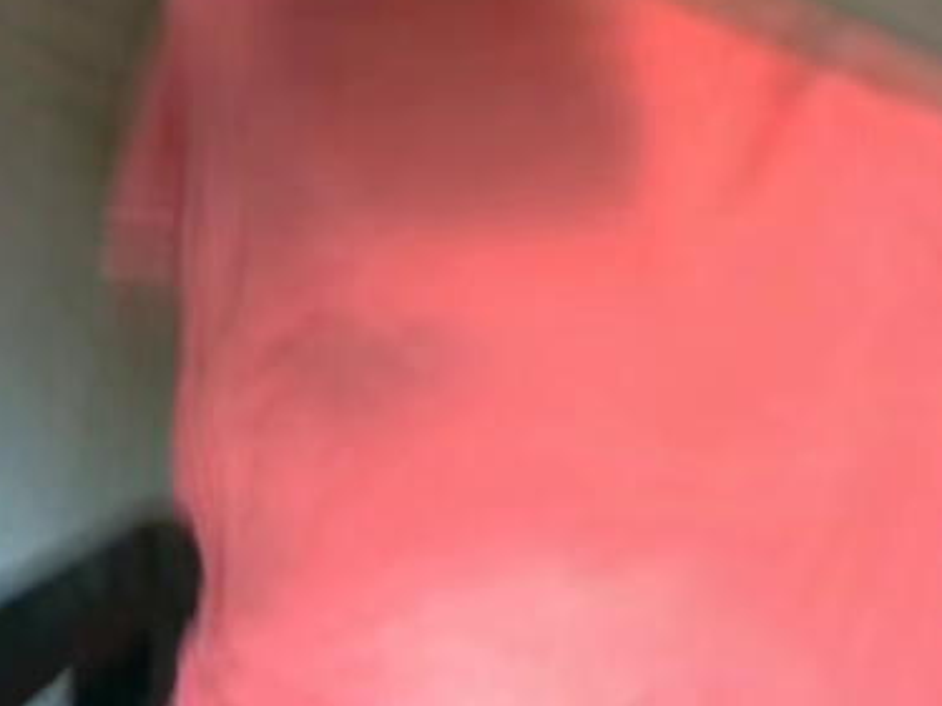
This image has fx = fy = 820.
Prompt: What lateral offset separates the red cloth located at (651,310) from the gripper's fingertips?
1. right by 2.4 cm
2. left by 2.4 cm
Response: 1

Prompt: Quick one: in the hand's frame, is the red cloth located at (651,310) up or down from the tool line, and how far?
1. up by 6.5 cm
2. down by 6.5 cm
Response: 2

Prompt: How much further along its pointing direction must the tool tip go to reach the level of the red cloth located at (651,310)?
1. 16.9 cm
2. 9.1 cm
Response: 1

